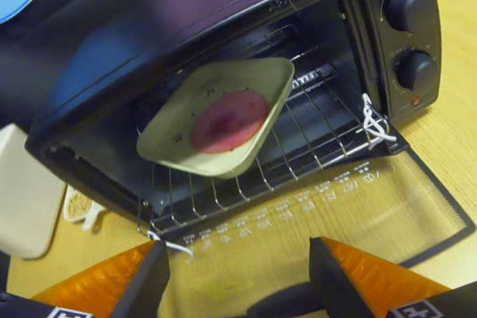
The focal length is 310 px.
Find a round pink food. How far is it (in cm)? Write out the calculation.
Position in the image: (230, 121)
Opposite edges: (194, 148), (262, 97)
Apparent size = √((262 − 194)² + (148 − 97)²) = 85 px
Real size ≈ 8.4 cm
Distance from the camera = focal length × real size / apparent size = 310 × 8.4 / 85 = 30.6 cm
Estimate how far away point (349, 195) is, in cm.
25.9
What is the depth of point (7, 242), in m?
0.33
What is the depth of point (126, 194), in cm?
26.2
